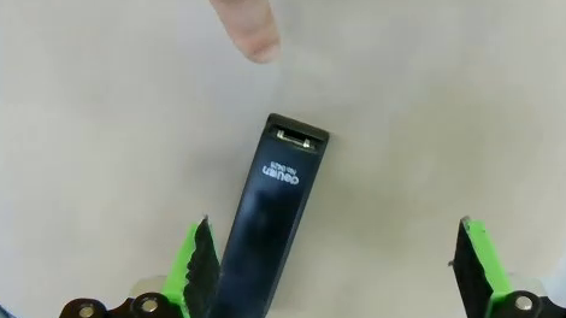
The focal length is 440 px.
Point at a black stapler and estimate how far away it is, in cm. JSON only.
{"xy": [261, 235], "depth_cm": 18.8}
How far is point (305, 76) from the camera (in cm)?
21.8
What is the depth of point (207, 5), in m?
0.213
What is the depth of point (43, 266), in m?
0.252
